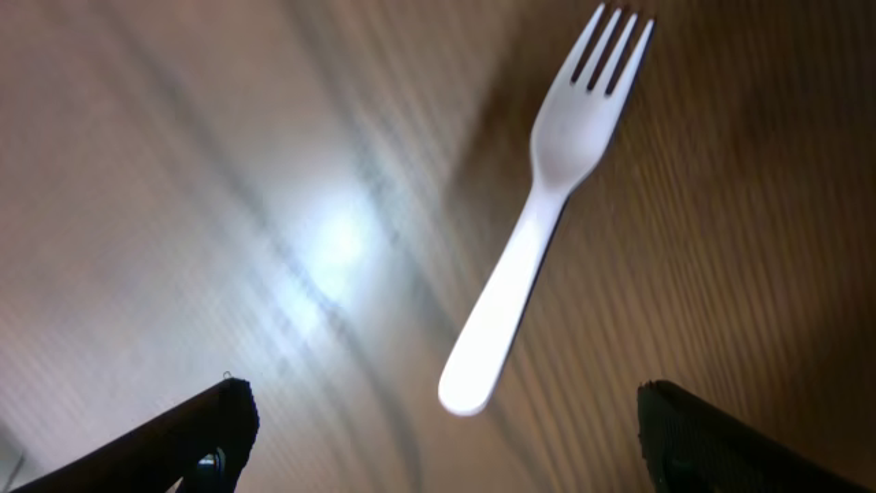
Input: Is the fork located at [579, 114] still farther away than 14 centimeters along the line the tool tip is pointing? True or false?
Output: False.
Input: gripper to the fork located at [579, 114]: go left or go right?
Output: right
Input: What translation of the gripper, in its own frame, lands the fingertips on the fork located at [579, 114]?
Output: Right: 4.8 centimeters, up: 4.7 centimeters and forward: 8.4 centimeters.
